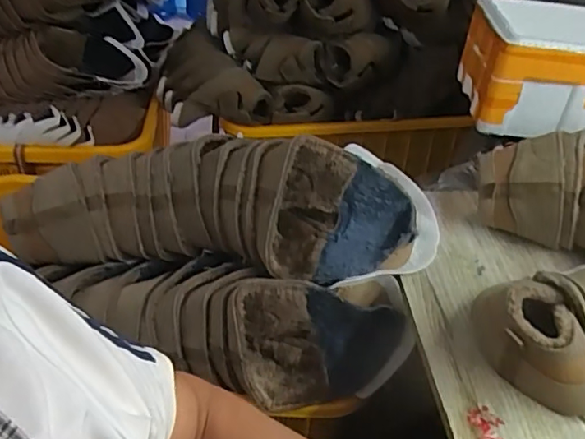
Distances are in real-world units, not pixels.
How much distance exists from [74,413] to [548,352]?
427 millimetres

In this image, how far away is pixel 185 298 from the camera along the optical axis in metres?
0.73

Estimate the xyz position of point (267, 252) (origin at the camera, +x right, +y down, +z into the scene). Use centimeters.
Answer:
(-3.3, 4.4, 73.1)

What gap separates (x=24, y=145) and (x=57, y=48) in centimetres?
25.6

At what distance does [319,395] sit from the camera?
708 millimetres

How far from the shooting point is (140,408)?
29.3 cm

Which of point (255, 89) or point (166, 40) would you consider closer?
point (255, 89)

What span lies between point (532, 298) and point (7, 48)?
4.094 ft

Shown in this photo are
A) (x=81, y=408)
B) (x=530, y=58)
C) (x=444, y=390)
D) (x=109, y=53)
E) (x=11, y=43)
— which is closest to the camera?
(x=81, y=408)

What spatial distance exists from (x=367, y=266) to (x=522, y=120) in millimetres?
430

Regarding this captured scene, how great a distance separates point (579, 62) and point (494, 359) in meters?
0.53

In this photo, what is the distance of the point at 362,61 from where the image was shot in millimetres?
1286

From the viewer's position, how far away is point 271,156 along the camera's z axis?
73.6 centimetres

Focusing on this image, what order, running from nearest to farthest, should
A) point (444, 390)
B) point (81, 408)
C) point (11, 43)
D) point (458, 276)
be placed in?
1. point (81, 408)
2. point (444, 390)
3. point (458, 276)
4. point (11, 43)

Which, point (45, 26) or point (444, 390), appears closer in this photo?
point (444, 390)

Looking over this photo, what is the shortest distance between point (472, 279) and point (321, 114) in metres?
0.78

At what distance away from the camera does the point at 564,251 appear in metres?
0.77

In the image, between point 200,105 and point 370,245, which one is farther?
point 200,105

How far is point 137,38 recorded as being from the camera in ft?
5.07

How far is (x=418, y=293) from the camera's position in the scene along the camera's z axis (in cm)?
69.6

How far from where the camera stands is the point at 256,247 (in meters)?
0.74

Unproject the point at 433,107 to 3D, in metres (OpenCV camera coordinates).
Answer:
(0.376, -0.299, 1.468)

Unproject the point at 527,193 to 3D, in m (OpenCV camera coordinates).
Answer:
(0.313, -0.035, 0.733)
